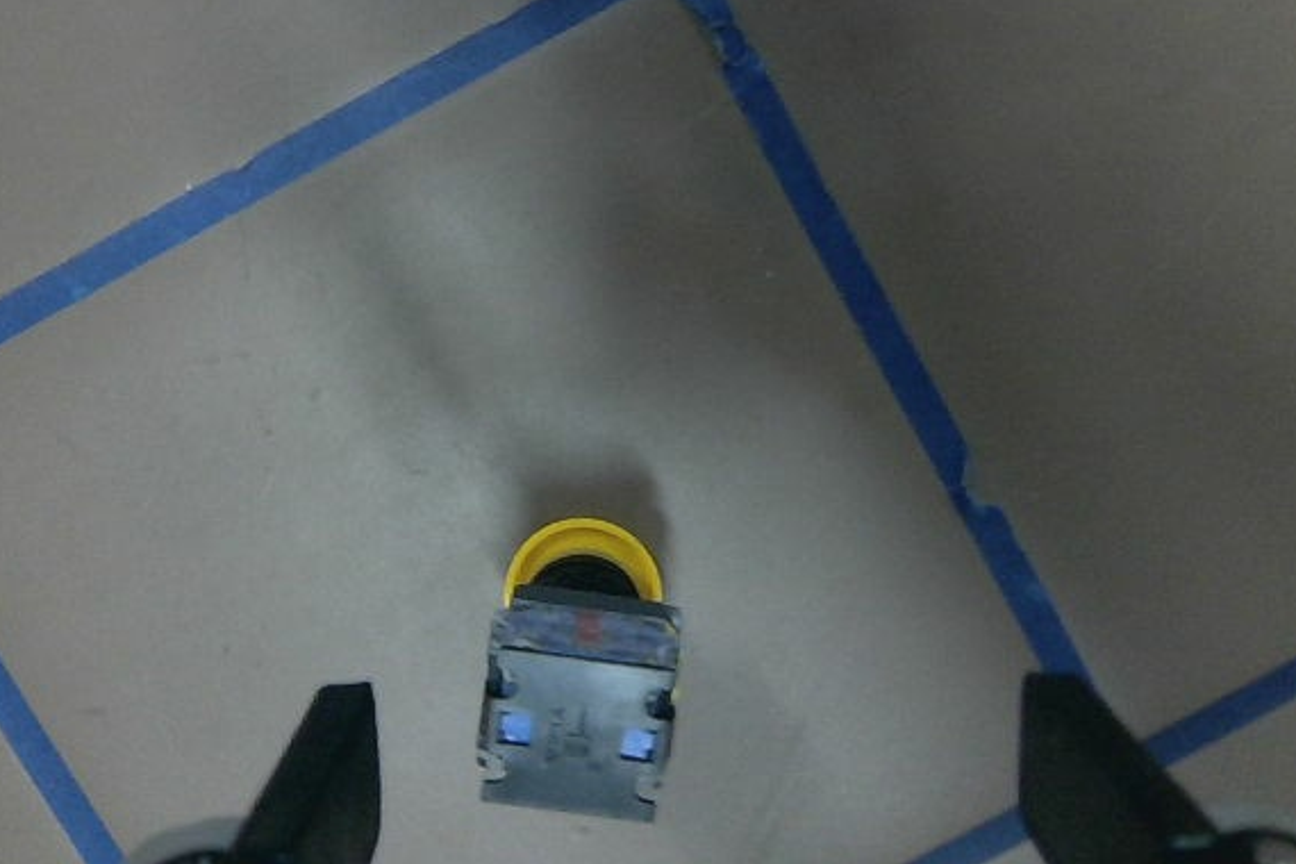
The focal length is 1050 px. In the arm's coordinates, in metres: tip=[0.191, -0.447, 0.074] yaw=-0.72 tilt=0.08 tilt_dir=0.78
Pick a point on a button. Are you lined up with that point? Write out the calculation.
Button: pixel (578, 683)
Spot straight below the gripper: (675, 620)
Gap right in the image ≈ -0.018 m
Gap up in the image ≈ -0.008 m
Image right, in the arm's axes = (cos(yaw), sin(yaw)) = (cos(-0.72), sin(-0.72)) = (0.752, -0.659)
Image up, in the arm's axes = (-sin(yaw), cos(yaw)) = (0.659, 0.752)
Move = gap right * image right + gap up * image up = -0.018 * (0.752, -0.659) + (-0.008) * (0.659, 0.752) = (-0.019, 0.006) m
Target = tip + move = (0.191, -0.447) + (-0.019, 0.006) = (0.172, -0.441) m
Distance to move = sqrt((-0.019)^2 + 0.006^2) = 0.01992 m
Lined up (within 0.02 m)? 0.01992 < 0.02, so yes
